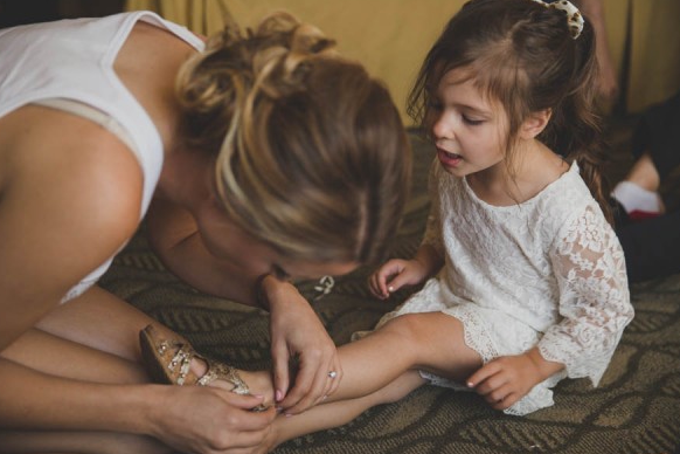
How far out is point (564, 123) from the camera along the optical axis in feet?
4.25

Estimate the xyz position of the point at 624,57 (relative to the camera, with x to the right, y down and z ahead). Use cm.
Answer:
(101, -60, 277)

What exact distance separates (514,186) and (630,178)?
0.77 metres

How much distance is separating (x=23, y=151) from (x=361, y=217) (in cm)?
34

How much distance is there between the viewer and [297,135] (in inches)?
30.0

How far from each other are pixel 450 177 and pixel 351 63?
56 centimetres

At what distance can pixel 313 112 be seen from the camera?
2.53 feet

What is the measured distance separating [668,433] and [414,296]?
46 centimetres

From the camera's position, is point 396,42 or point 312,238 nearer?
point 312,238

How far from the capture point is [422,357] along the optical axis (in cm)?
119

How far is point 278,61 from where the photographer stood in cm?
81

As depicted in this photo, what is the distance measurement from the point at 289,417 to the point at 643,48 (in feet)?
7.25

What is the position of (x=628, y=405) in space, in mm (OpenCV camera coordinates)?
(466, 288, 1263)

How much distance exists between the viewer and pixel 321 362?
1.06 meters

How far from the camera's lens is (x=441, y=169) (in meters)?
1.39

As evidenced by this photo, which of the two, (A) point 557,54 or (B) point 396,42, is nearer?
(A) point 557,54

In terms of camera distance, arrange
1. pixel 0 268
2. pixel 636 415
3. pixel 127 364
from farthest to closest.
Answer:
pixel 636 415 → pixel 127 364 → pixel 0 268

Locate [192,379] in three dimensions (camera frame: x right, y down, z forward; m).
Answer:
(-0.19, 0.20, 1.01)

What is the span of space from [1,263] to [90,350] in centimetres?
30

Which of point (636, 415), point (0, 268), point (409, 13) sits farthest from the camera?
point (409, 13)

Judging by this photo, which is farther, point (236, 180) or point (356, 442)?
point (356, 442)

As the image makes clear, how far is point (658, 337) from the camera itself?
1456 millimetres

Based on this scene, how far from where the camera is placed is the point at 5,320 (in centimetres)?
81
